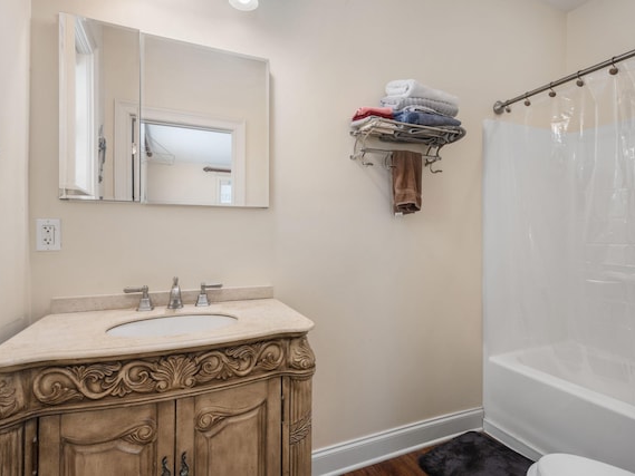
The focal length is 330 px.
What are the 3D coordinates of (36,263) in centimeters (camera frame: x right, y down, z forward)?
(-105, 10, 123)

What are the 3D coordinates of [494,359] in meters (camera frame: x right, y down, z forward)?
(1.08, 0.74, 2.00)

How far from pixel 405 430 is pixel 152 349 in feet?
5.10

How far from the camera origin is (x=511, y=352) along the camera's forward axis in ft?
6.50

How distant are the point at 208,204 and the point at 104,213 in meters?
0.39

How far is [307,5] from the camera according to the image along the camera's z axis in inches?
63.1

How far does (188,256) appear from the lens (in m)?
1.42

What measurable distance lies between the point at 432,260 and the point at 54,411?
69.4 inches

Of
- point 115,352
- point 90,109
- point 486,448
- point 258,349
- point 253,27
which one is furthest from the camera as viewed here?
point 486,448

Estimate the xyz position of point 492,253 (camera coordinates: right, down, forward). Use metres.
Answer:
(1.09, 0.10, 2.05)

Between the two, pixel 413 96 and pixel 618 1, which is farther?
pixel 618 1

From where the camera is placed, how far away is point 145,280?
1.36 m

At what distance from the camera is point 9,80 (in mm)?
1062

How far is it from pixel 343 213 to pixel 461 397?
1376 millimetres

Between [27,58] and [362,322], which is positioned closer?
[27,58]

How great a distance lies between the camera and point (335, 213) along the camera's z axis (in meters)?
1.68

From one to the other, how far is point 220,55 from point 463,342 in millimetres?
2052

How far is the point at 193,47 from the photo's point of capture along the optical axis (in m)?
1.41

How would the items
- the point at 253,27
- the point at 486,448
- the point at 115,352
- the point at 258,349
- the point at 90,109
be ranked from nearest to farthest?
1. the point at 115,352
2. the point at 258,349
3. the point at 90,109
4. the point at 253,27
5. the point at 486,448

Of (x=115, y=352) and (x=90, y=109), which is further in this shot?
(x=90, y=109)

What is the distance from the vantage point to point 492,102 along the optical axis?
2.07 meters

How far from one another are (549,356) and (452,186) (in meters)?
1.10

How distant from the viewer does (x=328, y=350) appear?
167 cm
